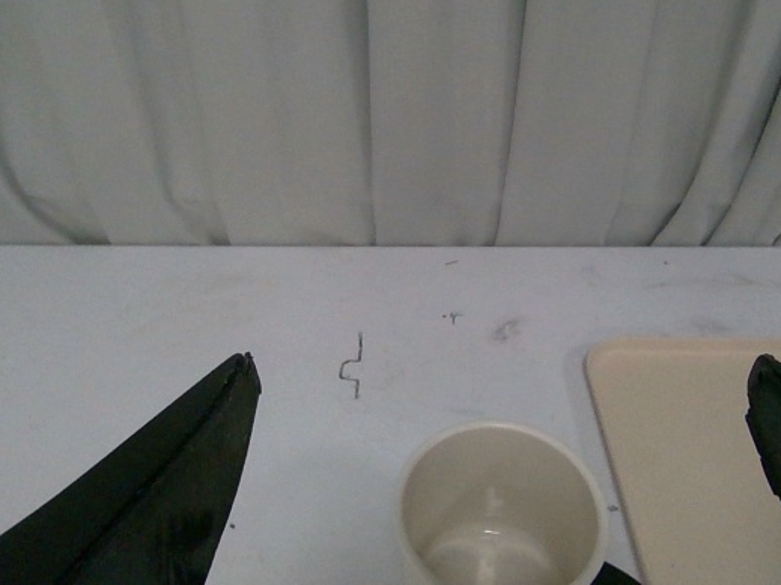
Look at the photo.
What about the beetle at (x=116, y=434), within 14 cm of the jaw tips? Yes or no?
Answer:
not visible
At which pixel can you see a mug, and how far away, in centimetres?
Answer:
(x=500, y=509), 33.6 cm
